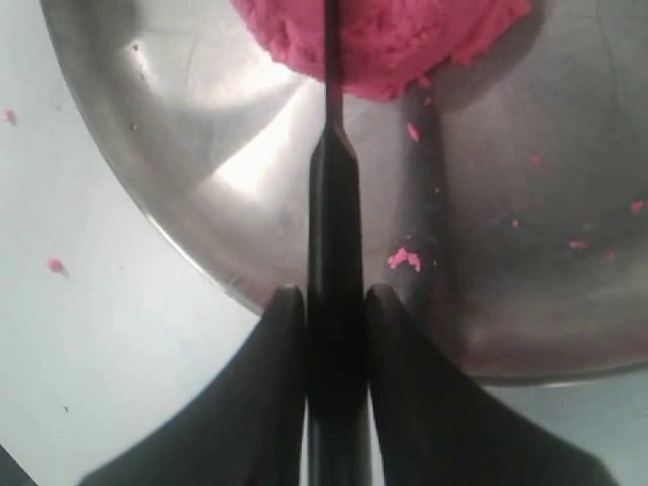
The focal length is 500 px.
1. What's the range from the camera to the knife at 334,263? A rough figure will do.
11 cm
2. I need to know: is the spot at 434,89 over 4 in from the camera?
Yep
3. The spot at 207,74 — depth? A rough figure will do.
16 cm
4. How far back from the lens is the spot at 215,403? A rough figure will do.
8 cm
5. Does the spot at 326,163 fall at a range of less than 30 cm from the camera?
Yep
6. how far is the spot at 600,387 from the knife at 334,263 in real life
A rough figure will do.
8 cm
